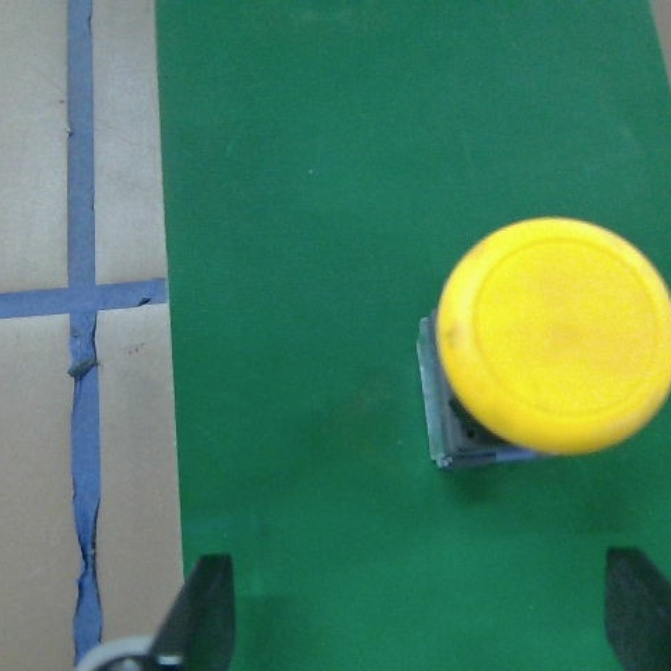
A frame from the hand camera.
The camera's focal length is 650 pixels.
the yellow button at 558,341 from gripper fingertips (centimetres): 7.2
